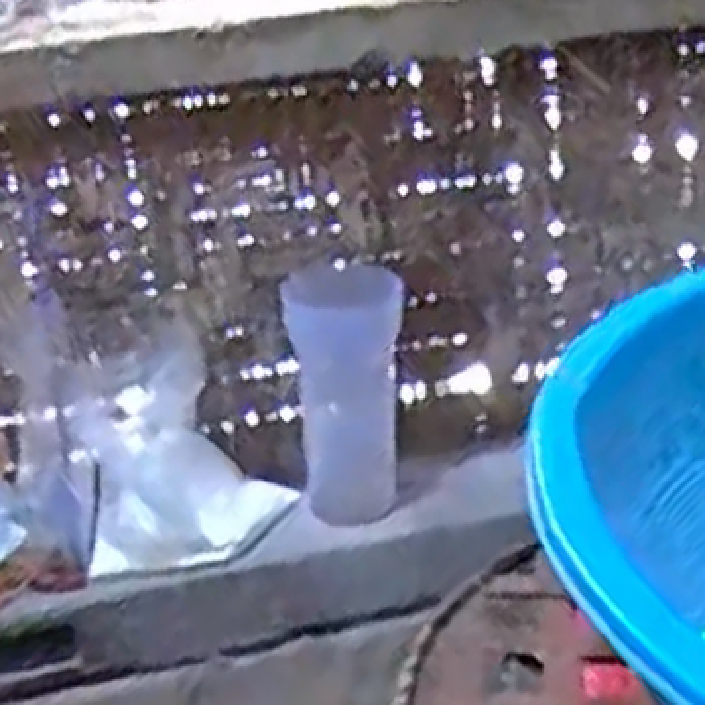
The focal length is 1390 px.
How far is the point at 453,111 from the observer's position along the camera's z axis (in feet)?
3.00

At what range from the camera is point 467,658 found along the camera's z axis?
0.66 m

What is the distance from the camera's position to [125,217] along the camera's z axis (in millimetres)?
903

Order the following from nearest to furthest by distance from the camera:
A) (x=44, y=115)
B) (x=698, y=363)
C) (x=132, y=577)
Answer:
(x=698, y=363), (x=44, y=115), (x=132, y=577)

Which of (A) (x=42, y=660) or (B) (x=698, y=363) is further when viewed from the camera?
(A) (x=42, y=660)

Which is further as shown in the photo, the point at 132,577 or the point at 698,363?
the point at 132,577

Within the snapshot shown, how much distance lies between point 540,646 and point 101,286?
16.02 inches

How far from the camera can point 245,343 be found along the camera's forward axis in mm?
964

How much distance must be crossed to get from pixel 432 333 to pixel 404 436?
79mm

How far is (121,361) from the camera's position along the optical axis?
0.94 metres

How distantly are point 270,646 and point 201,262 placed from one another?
258 mm

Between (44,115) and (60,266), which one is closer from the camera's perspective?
(44,115)

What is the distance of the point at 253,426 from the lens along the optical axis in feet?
3.26

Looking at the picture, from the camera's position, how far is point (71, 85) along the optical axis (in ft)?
2.65

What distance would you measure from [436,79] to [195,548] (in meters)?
0.35

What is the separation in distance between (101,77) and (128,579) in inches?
12.74

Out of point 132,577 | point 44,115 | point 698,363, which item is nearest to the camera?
point 698,363

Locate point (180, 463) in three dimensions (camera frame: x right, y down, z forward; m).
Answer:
(-0.113, 0.073, 0.911)

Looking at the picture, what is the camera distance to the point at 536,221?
38.67 inches

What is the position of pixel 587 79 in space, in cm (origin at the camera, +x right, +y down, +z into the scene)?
(15.8, -18.4, 93.4)

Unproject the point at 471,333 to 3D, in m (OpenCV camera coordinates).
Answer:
(0.086, -0.014, 1.008)

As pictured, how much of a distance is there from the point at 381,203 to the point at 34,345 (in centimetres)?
25.2

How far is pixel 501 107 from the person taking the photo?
92.4 cm
